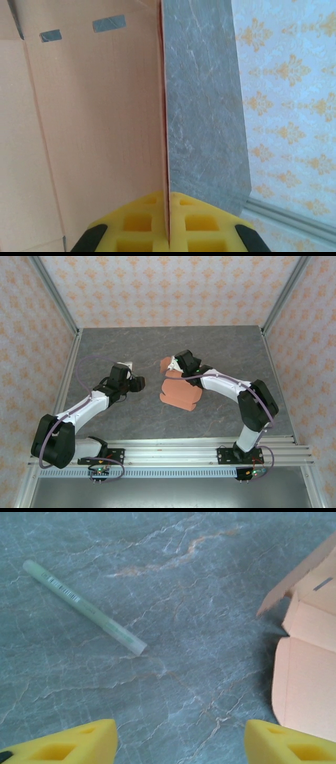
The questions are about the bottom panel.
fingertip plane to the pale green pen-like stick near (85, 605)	11.4 cm
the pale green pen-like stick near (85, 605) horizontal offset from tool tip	left: 8.1 cm
